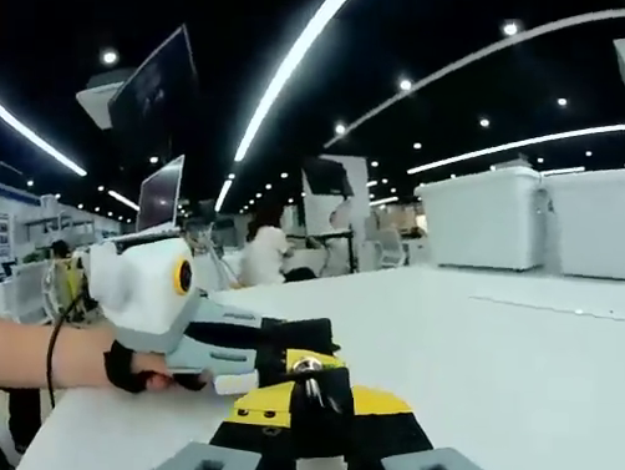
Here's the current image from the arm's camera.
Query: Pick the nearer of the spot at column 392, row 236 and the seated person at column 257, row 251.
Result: The seated person at column 257, row 251.
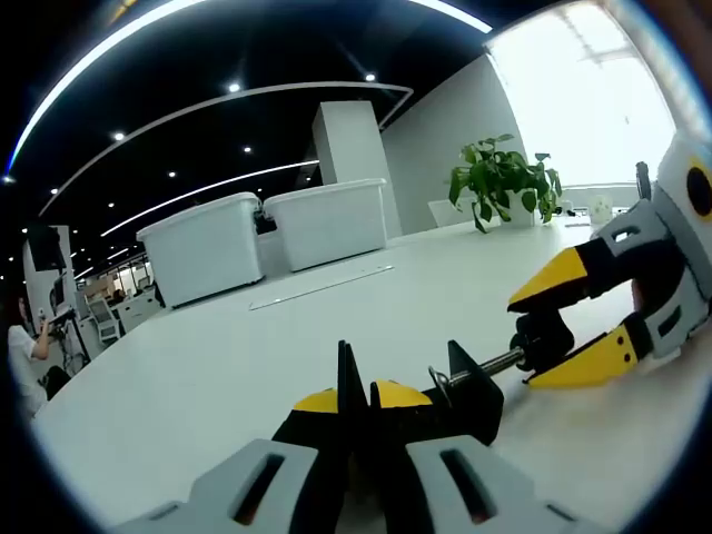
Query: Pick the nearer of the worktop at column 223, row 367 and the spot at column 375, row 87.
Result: The worktop at column 223, row 367.
